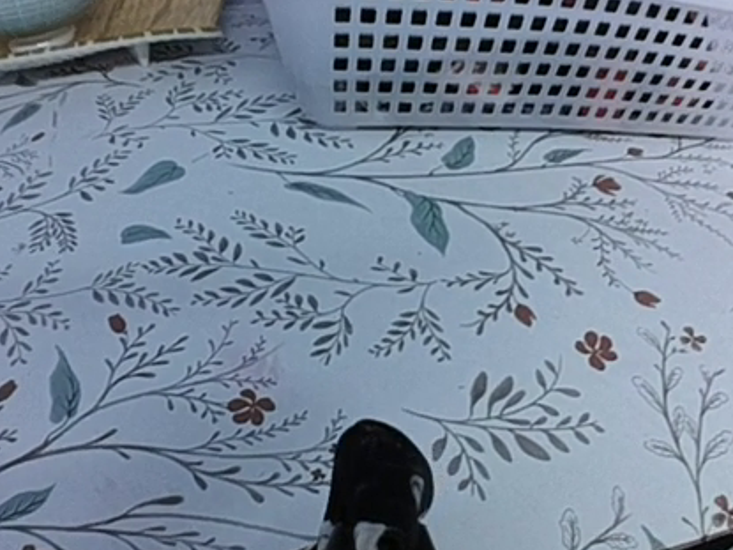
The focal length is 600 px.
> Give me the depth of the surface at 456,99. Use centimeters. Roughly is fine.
approximately 28 cm
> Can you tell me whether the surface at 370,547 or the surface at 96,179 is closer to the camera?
the surface at 370,547
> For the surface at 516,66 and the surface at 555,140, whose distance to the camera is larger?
the surface at 555,140
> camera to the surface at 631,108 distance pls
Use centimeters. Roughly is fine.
approximately 29 cm
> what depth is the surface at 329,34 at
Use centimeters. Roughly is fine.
approximately 24 cm
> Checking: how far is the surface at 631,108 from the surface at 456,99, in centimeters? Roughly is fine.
approximately 10 cm
